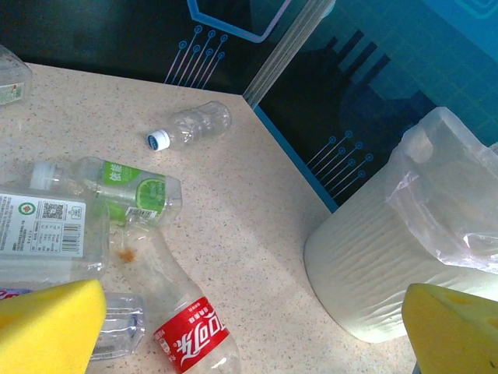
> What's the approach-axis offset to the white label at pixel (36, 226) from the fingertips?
Around 151 mm to go.
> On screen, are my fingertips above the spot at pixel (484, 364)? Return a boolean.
True.
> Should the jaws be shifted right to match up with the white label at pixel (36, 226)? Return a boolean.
False
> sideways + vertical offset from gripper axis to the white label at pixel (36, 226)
Move the gripper 193 mm to the left and 80 mm down.
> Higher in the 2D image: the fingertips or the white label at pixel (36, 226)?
In the 2D image, the white label at pixel (36, 226) appears higher than the fingertips.
